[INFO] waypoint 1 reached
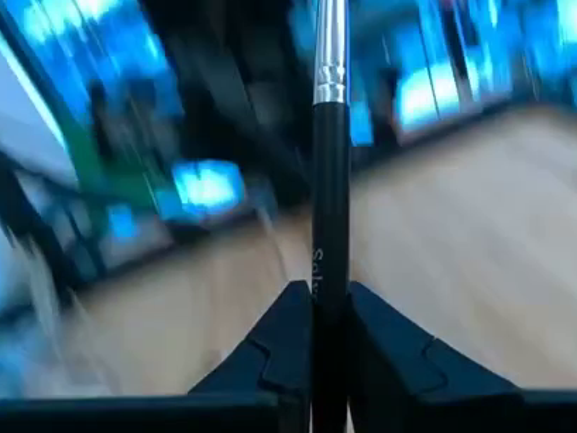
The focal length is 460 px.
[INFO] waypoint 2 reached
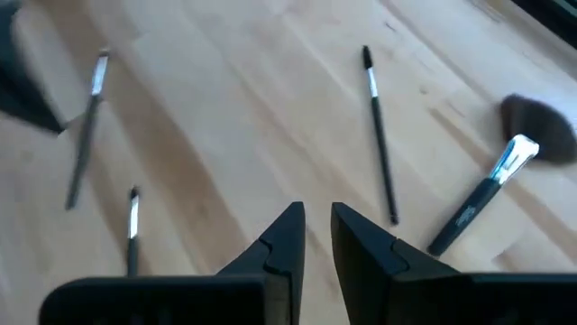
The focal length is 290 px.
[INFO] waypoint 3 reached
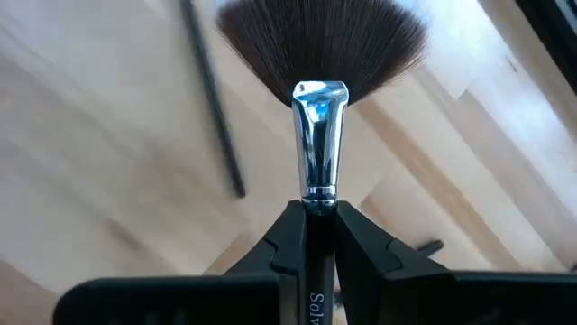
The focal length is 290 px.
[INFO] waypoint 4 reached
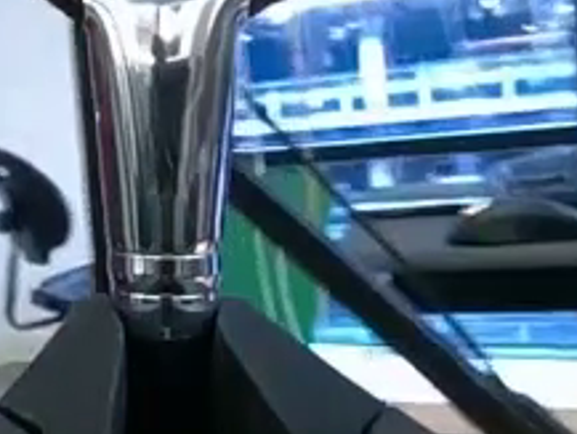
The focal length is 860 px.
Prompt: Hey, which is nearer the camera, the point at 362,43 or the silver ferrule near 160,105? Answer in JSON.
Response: {"answer": "silver ferrule near 160,105"}

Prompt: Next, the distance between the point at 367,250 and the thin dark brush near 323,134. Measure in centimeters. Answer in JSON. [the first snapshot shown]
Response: {"answer_cm": 44.0}

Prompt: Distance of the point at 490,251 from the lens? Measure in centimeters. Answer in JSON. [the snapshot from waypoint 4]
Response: {"answer_cm": 85.0}

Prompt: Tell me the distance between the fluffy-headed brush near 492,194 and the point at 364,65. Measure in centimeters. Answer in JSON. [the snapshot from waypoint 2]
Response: {"answer_cm": 14.2}

